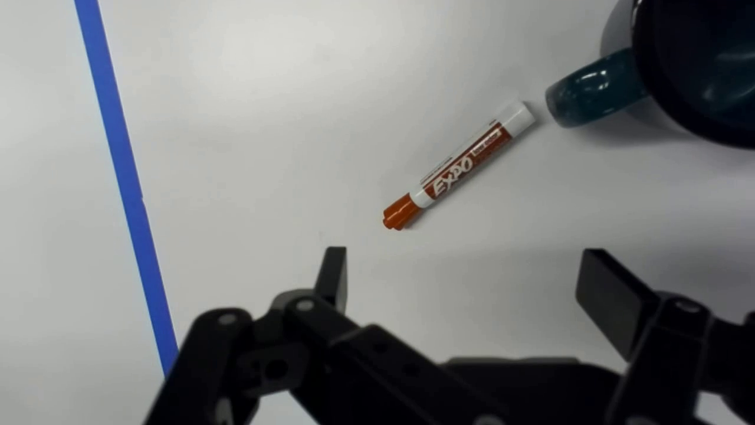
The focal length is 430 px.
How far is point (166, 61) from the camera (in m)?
0.341
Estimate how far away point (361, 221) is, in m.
0.324
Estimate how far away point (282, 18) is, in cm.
30.8
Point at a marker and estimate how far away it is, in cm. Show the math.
Pixel: (463, 169)
Edge pixels: (383, 224), (528, 108)
Apparent span = sqrt((528 - 383)**2 + (224 - 108)**2) = 186 px
Real span ~ 12.1 cm
Depth = focal length * real span / apparent span = 430 * 12.1 / 186 = 28.0 cm
